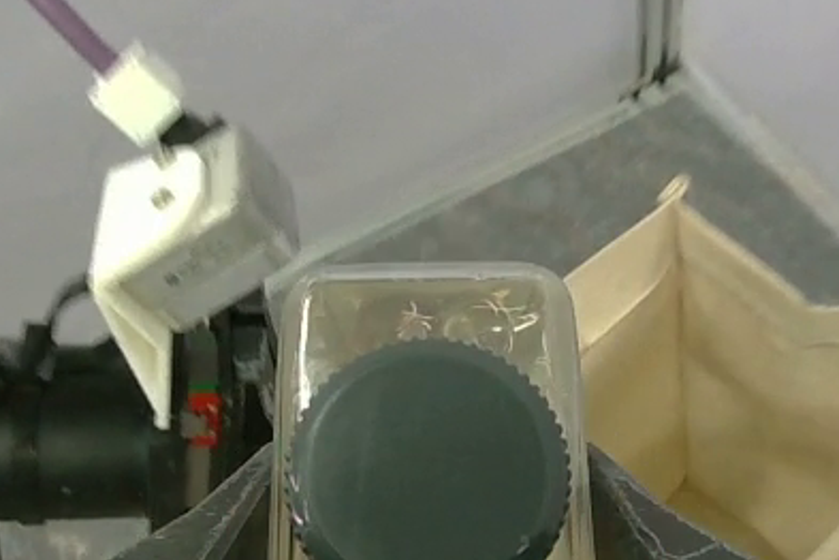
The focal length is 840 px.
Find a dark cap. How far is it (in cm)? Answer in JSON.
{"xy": [428, 464], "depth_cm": 9.9}
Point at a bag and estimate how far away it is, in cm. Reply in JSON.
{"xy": [825, 437], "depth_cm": 39.5}
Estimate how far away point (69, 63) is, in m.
0.593
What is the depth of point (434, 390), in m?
0.101
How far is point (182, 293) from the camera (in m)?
0.214
